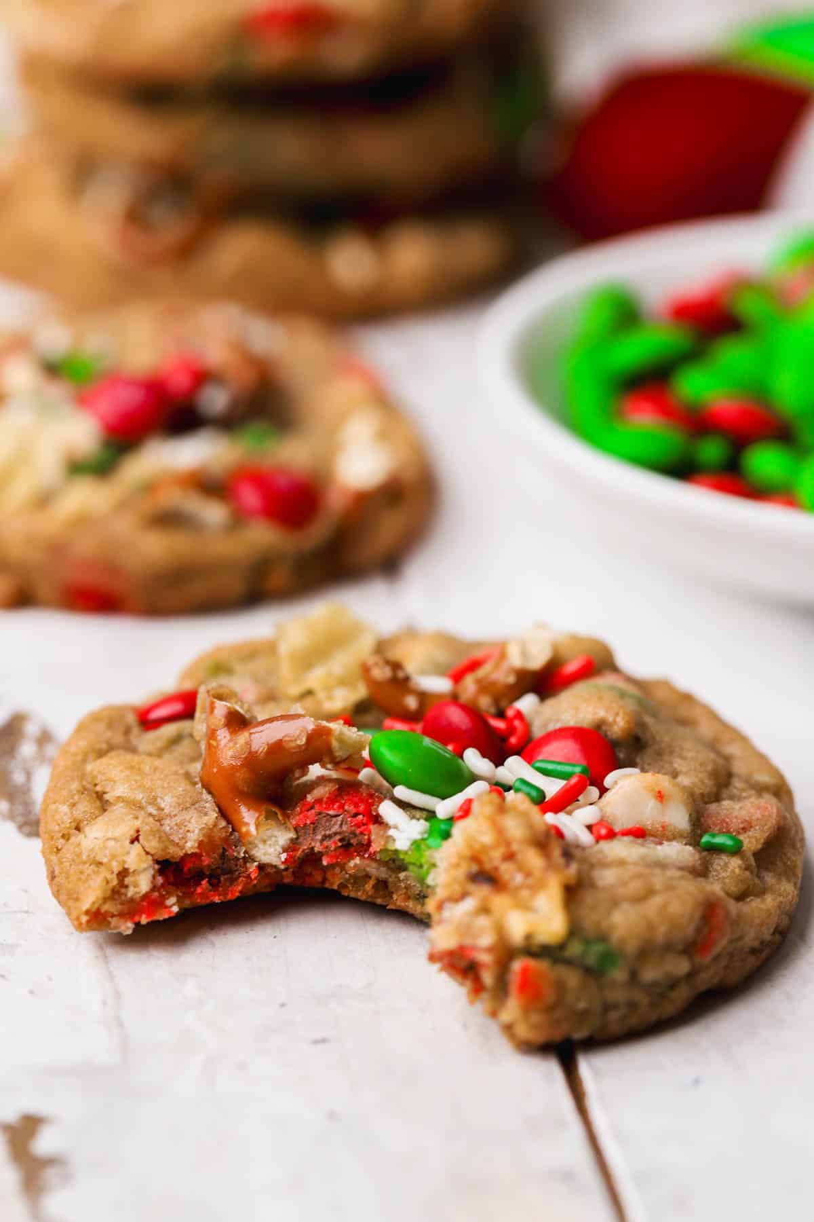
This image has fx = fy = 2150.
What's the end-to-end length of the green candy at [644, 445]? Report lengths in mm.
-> 15mm.
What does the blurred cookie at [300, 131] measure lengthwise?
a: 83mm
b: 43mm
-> a: 83mm
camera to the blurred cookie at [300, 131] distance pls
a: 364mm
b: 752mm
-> a: 364mm
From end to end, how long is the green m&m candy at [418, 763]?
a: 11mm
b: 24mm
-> a: 11mm
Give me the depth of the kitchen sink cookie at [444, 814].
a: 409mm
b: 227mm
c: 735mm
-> b: 227mm
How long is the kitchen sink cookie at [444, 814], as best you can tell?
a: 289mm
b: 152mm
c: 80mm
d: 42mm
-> c: 80mm
